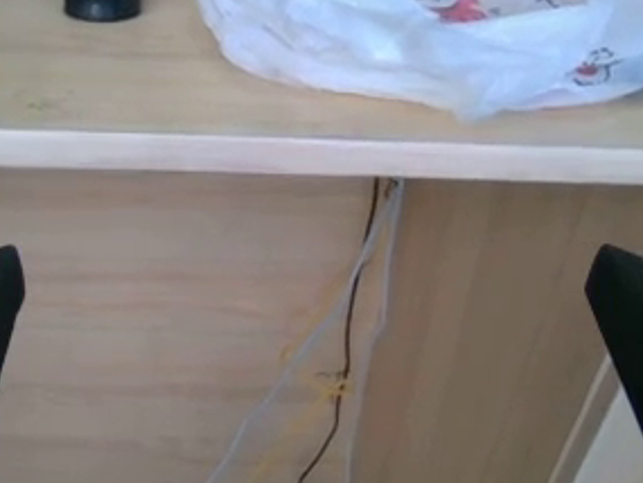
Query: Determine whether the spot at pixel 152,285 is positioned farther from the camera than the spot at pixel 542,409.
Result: yep
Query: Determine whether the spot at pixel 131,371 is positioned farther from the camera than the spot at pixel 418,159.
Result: yep
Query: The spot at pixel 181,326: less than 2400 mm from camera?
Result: yep
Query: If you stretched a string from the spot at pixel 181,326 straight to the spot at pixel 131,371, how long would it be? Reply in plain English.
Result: roughly 108 mm
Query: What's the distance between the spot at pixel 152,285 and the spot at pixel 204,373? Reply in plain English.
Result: Somewhere around 164 mm.
